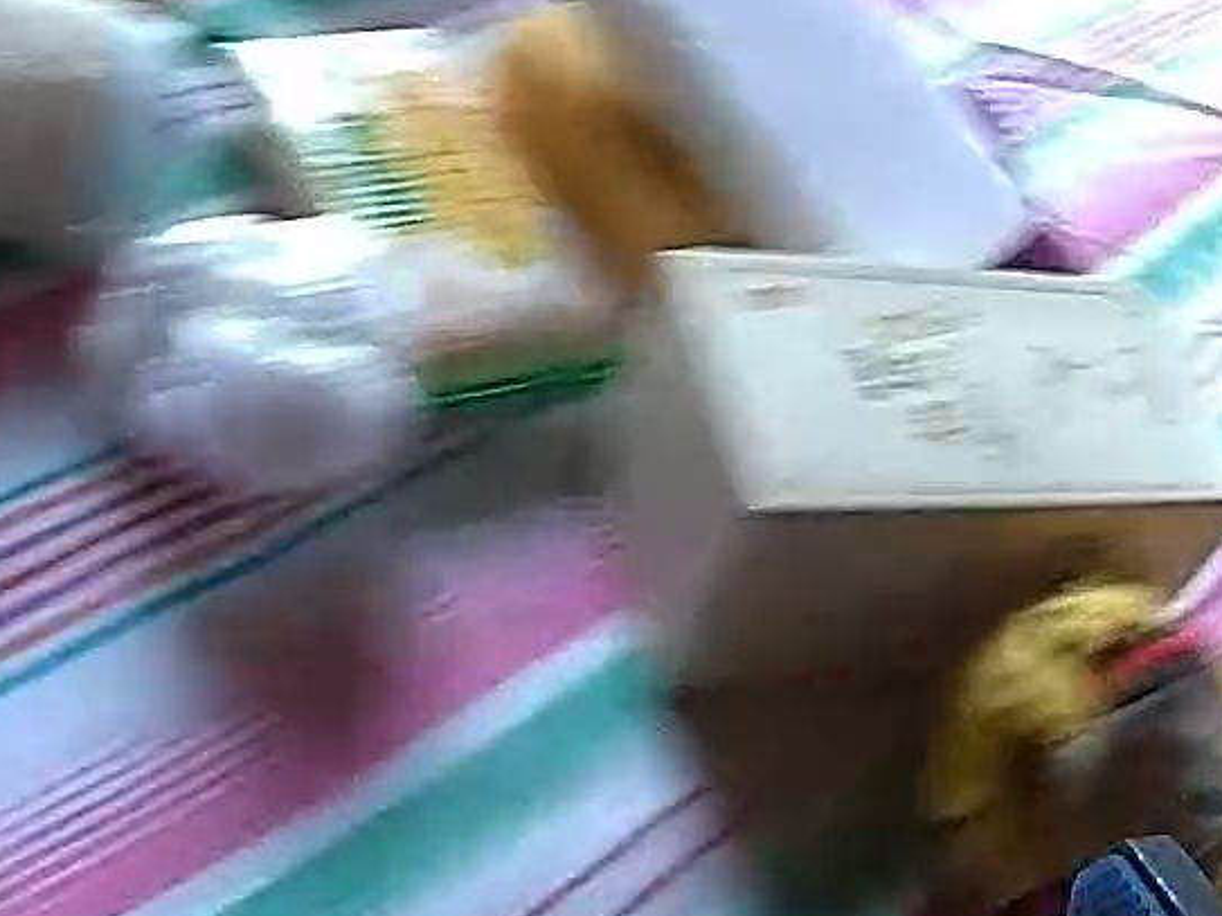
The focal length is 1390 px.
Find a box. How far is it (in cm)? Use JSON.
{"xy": [851, 460], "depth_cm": 19.1}
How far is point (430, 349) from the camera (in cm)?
23.5
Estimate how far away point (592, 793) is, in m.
0.206
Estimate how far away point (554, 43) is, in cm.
27.1
